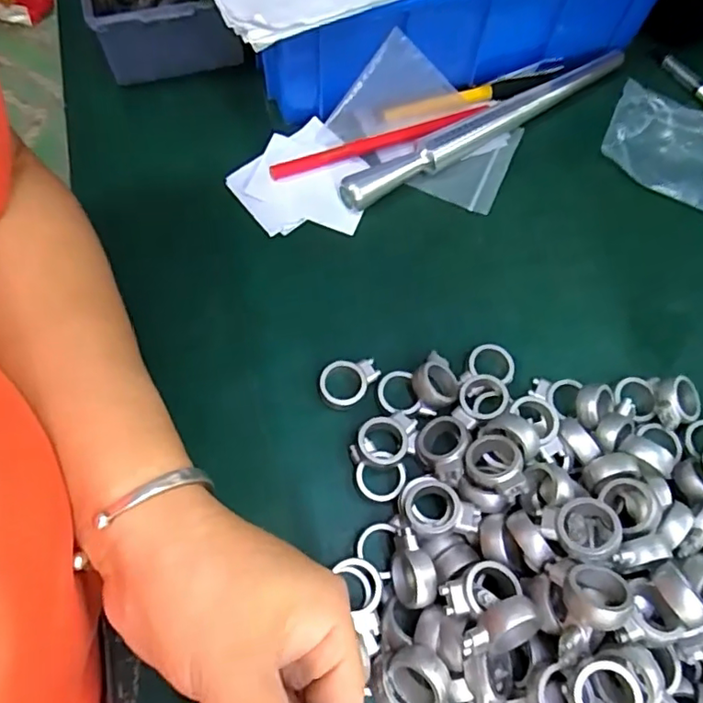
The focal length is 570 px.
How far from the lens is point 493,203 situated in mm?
374

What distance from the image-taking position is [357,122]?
38.2 centimetres

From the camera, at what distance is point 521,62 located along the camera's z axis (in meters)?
0.395

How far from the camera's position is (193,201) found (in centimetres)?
37.1

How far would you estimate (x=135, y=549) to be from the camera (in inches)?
7.57

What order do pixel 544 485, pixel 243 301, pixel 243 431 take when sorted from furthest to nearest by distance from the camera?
pixel 243 301
pixel 243 431
pixel 544 485

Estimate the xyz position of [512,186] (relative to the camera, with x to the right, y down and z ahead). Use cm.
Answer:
(10.6, -10.9, 38.0)

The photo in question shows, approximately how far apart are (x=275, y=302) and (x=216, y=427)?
80 millimetres

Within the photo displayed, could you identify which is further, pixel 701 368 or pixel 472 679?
pixel 701 368

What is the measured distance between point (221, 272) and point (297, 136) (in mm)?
110

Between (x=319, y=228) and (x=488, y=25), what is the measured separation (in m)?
0.164

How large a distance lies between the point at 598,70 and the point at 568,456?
28.5cm

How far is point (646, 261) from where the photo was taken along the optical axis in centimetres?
36.1

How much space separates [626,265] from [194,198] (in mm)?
279

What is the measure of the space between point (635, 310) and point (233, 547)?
277mm

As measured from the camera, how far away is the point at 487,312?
34.2cm

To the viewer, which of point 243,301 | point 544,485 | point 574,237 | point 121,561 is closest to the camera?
point 121,561

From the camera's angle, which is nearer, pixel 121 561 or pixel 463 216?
pixel 121 561

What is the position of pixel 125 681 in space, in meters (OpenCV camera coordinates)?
(-0.102, 0.148, 0.257)

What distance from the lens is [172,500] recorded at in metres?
0.201

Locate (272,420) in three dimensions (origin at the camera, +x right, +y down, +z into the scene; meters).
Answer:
(-0.042, 0.037, 0.307)

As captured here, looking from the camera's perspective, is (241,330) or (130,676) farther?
(241,330)

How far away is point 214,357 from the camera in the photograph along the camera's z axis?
31.7 cm
